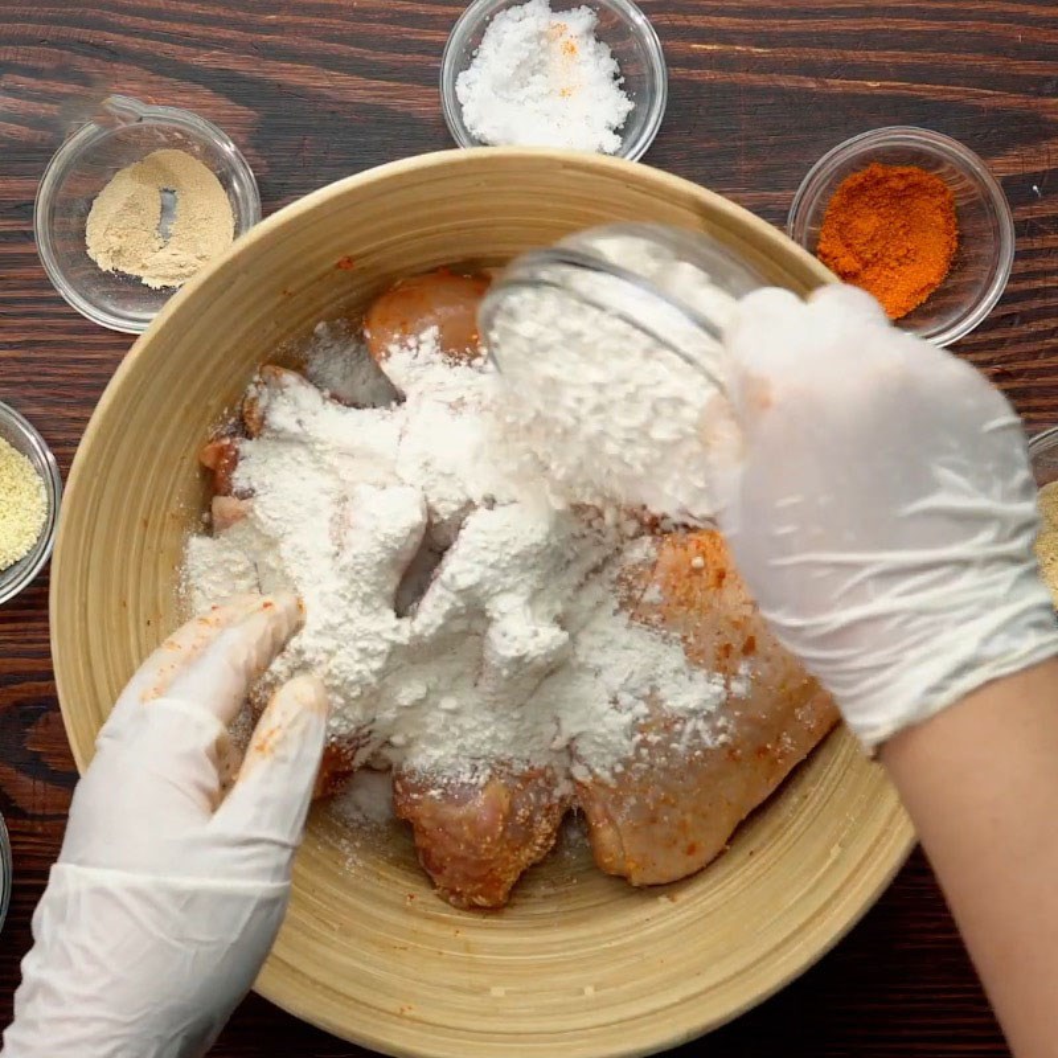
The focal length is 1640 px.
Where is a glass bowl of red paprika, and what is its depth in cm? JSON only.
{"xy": [911, 226], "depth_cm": 59.2}
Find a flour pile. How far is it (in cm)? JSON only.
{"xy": [443, 577], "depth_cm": 51.3}
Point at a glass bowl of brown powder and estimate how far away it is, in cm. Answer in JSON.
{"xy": [139, 209], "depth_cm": 59.5}
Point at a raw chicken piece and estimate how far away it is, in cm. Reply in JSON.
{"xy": [688, 759], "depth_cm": 53.8}
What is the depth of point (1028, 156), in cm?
59.0
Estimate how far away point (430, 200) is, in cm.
52.5
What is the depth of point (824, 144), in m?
0.586
